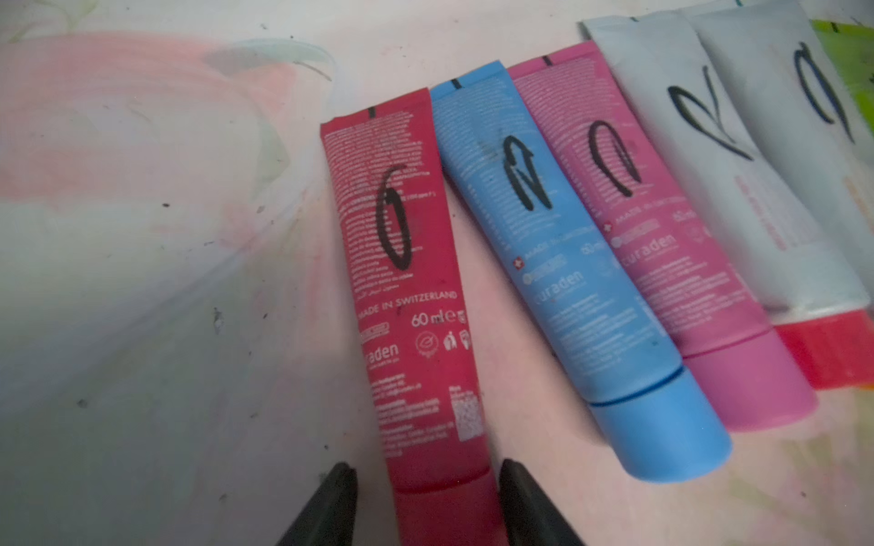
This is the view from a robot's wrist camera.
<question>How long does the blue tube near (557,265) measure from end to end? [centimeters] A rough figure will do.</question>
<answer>15 centimeters</answer>
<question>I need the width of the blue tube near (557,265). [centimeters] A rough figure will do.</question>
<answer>3 centimeters</answer>
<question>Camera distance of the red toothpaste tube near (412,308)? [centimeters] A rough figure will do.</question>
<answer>9 centimeters</answer>
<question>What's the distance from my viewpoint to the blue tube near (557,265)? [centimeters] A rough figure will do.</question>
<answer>10 centimeters</answer>
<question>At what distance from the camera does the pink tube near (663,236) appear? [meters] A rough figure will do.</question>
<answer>0.10 meters</answer>
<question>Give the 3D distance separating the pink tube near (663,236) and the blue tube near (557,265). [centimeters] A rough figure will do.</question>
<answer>4 centimeters</answer>
